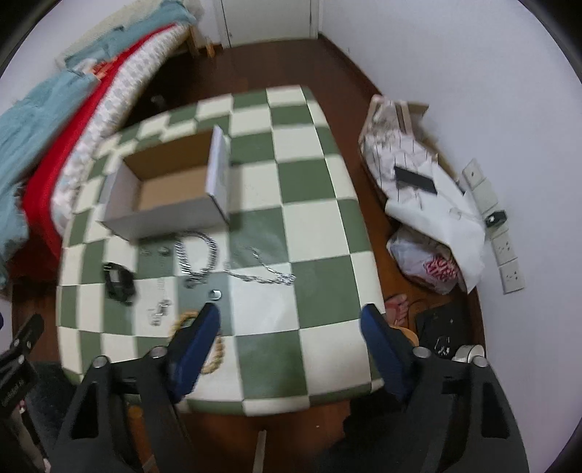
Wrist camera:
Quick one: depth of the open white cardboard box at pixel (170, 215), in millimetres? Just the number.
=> 242
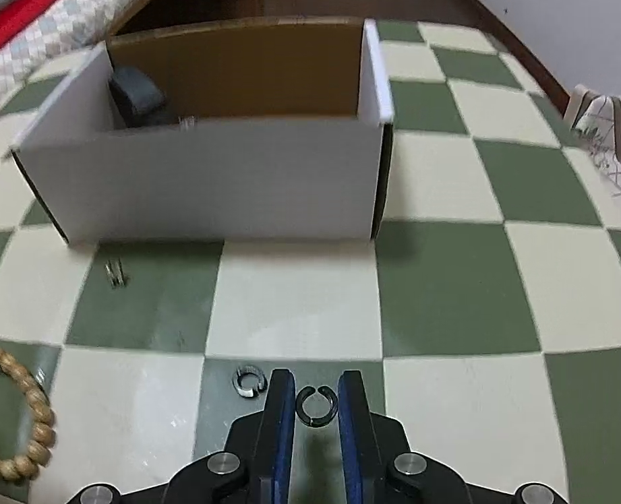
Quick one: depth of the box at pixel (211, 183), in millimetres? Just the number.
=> 176
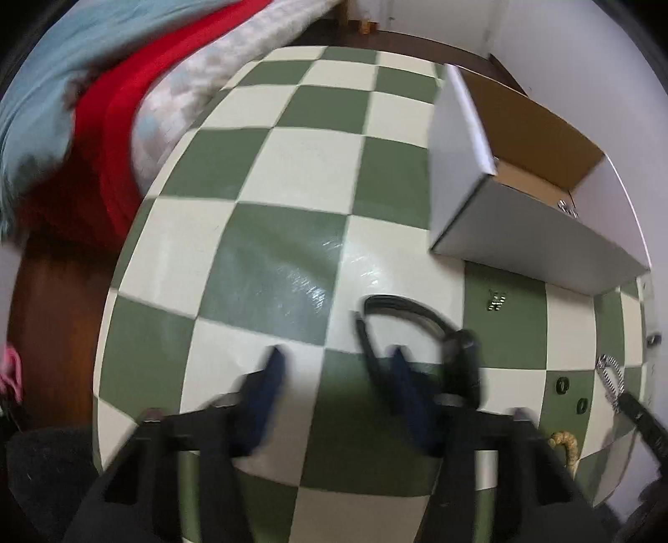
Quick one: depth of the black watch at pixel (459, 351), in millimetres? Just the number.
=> 102
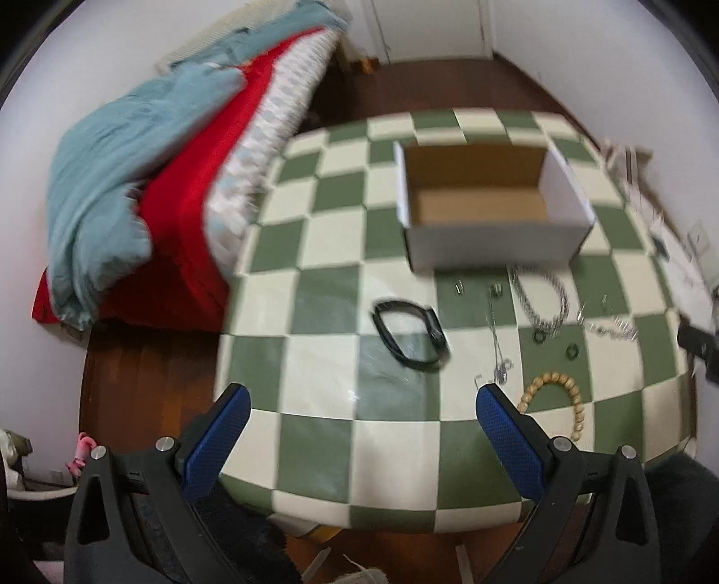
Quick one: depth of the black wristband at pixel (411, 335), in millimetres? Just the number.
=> 242
